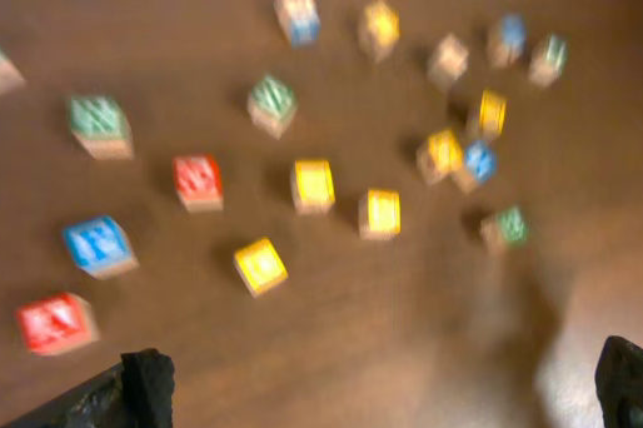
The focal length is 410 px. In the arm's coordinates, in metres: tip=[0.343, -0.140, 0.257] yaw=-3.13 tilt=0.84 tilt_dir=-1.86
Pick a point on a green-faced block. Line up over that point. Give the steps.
Green-faced block: pixel (273, 94)
Where the gripper would land: (267, 367)
Offset right in the image ≈ -0.021 m
Offset up in the image ≈ 0.237 m
Image right, in the arm's axes = (cos(yaw), sin(yaw)) = (cos(-3.13), sin(-3.13)) = (-1.000, -0.012)
Image up, in the arm's axes = (-sin(yaw), cos(yaw)) = (0.012, -1.000)
Move = offset right * image right + offset up * image up = -0.021 * (-1.000, -0.012) + 0.237 * (0.012, -1.000) = (0.024, -0.237) m
Target = tip + move = (0.343, -0.140) + (0.024, -0.237) = (0.367, -0.377) m
Distance to move = sqrt(0.024^2 + (-0.237)^2) = 0.238 m
Lined up to begin with (within 0.02 m)? 0.238 >= 0.02, so no
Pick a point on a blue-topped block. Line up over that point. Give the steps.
Blue-topped block: pixel (98, 243)
Where the gripper would land: (267, 367)
Offset right in the image ≈ -0.132 m
Offset up in the image ≈ 0.084 m
Image right, in the arm's axes = (cos(yaw), sin(yaw)) = (cos(-3.13), sin(-3.13)) = (-1.000, -0.012)
Image up, in the arm's axes = (-sin(yaw), cos(yaw)) = (0.012, -1.000)
Move = offset right * image right + offset up * image up = -0.132 * (-1.000, -0.012) + 0.084 * (0.012, -1.000) = (0.133, -0.082) m
Target = tip + move = (0.343, -0.140) + (0.133, -0.082) = (0.476, -0.222) m
Distance to move = sqrt(0.133^2 + (-0.082)^2) = 0.156 m
Lined up to begin with (within 0.02 m)? 0.156 >= 0.02, so no
